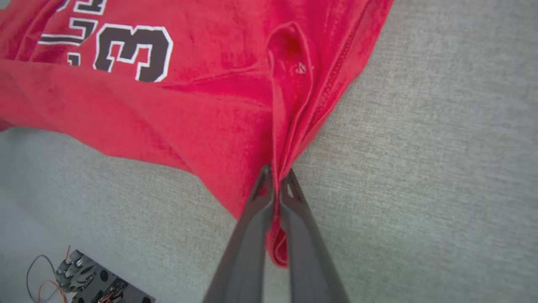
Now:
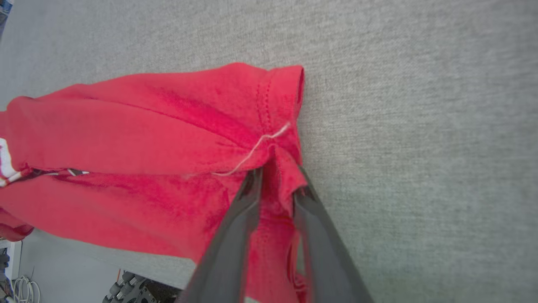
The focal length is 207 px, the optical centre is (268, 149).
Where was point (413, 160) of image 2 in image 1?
[403, 293]
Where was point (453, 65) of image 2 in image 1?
[458, 236]
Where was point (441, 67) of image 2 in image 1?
[449, 234]
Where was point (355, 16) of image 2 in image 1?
[398, 160]
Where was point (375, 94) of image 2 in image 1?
[392, 233]
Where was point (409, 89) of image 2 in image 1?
[419, 240]
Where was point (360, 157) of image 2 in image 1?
[363, 276]
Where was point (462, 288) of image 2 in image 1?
out of view
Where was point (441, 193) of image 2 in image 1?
out of view
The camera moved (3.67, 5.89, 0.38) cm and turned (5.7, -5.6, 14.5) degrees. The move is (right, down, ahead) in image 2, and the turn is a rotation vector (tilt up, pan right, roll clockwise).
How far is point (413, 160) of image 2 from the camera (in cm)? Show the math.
Same point in image 1: (403, 293)
Lens distortion: small
Without the rotation = (403, 293) rotated by (-5.7, 5.6, -14.5) degrees = (487, 291)
Disparity in y = 291 - 160 = 131 px
Pixels from centre = 291 - 149 = 142 px
Depth = (focal length * move down - pixels from centre * move ahead) / disparity = (207 * 5.89 - 142 * 0.38) / 131 = (1219.23 - 53.96) / 131 = 1165.27 / 131 = 8.9 cm
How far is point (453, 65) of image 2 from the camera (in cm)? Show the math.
Same point in image 1: (458, 236)
Lens distortion: too large to triangulate
Depth: about 7.9 cm
